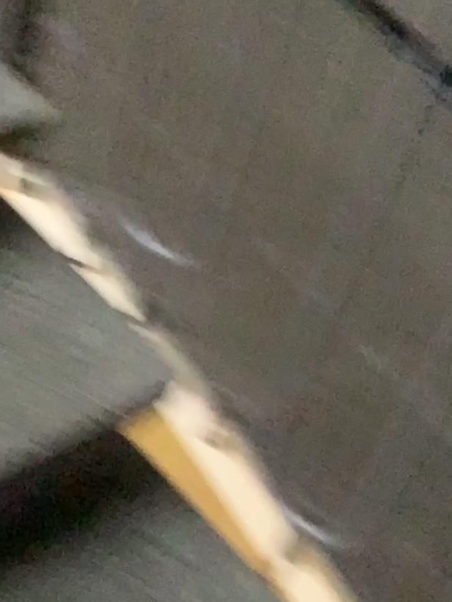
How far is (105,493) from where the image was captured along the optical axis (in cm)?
127

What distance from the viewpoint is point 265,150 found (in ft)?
9.66

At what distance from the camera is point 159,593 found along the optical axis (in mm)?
1246

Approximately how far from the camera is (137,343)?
1.33 metres

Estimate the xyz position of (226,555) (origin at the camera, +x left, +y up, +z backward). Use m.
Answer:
(0.00, -0.30, -1.36)

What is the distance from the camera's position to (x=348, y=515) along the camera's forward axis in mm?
2205

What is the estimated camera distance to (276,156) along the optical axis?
2.93 metres

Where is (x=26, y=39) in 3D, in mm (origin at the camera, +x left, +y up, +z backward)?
(537, 705, -3179)

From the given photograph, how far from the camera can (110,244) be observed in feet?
8.30

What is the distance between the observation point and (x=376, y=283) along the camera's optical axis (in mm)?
2606

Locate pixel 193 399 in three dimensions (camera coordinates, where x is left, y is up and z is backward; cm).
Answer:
(6, -20, -231)

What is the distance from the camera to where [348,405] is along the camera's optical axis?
236 cm
